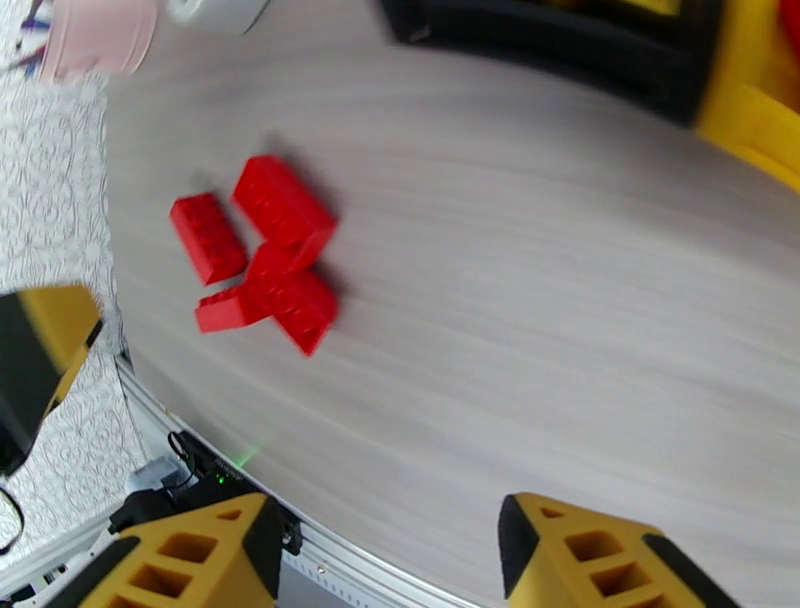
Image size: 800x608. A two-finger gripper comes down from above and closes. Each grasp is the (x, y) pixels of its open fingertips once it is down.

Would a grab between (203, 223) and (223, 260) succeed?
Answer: No

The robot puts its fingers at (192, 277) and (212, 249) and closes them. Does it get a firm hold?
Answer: No

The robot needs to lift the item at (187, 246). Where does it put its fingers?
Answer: [[206, 178], [236, 289]]

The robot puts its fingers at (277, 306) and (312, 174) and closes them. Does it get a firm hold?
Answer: Yes

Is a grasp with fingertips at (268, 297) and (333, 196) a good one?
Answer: Yes

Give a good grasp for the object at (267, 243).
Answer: [[253, 233], [362, 228]]

